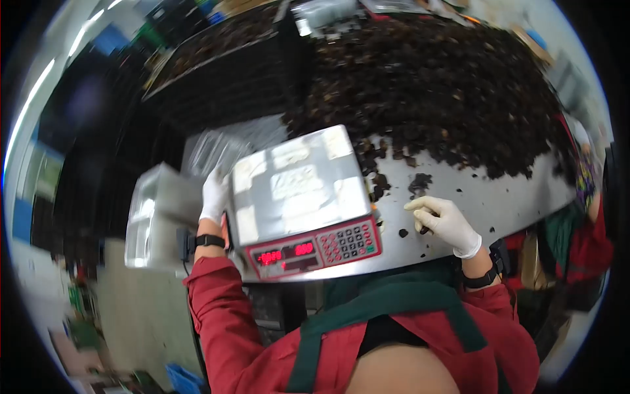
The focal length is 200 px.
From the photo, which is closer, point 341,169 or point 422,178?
point 341,169

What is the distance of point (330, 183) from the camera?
41.2 centimetres

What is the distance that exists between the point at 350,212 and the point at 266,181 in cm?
19.8

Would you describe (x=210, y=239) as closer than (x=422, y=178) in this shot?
Yes

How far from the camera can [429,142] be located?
0.477 m

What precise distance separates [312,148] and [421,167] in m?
0.295

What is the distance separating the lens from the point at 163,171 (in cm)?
43.0

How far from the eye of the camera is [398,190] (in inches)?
18.89

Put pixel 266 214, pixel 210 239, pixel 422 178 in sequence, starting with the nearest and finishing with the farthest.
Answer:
1. pixel 210 239
2. pixel 266 214
3. pixel 422 178

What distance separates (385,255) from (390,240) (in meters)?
0.039

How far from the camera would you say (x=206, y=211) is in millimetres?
405

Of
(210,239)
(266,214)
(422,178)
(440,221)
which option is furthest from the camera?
(422,178)

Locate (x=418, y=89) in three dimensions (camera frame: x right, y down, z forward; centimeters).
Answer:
(29.3, -28.6, 44.5)

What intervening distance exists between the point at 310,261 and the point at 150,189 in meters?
0.435

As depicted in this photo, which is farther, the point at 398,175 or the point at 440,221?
the point at 398,175

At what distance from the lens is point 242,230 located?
43.0cm

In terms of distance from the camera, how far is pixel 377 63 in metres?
0.466

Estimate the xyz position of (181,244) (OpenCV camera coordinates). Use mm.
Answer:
(-271, 106, 345)

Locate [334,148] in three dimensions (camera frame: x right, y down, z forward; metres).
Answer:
(0.049, -0.097, 0.433)

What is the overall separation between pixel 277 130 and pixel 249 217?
0.315 metres

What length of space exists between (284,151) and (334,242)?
23.6cm

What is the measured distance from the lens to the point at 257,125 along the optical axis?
65.1 centimetres

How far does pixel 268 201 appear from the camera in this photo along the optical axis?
17.08 inches
